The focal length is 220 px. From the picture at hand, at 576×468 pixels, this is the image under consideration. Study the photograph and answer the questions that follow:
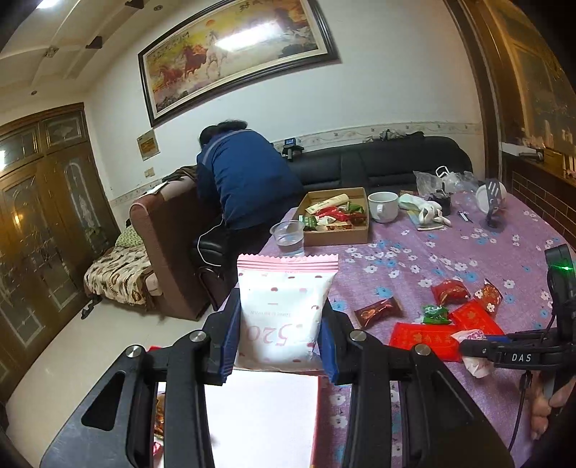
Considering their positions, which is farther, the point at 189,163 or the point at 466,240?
the point at 189,163

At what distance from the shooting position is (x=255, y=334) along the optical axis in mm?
95

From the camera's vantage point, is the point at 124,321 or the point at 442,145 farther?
the point at 124,321

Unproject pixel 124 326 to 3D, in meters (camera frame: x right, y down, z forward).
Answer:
(-1.317, 0.774, 1.467)

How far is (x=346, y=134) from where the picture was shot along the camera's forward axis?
1.518 metres

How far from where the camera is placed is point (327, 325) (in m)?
0.084

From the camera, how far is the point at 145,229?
112.0 cm

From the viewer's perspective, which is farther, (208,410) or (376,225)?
(376,225)

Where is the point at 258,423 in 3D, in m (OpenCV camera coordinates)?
(-0.020, 0.203, 0.177)

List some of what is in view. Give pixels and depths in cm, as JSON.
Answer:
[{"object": "blue jacket", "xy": [244, 184], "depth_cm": 92.1}, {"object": "white-and-pink packet", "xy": [282, 306], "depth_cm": 9.4}, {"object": "red tray", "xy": [314, 414], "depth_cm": 17.6}, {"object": "brown armchair", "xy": [165, 245], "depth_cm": 118.8}]

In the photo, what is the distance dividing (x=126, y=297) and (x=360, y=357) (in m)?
1.960

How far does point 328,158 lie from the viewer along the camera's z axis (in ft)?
4.785

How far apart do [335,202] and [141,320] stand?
1.754m

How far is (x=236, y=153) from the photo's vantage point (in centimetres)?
94.8

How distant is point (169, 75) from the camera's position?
1564 mm

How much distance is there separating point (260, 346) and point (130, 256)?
7.249ft

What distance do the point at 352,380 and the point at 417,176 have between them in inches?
53.40

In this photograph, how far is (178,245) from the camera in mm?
1275
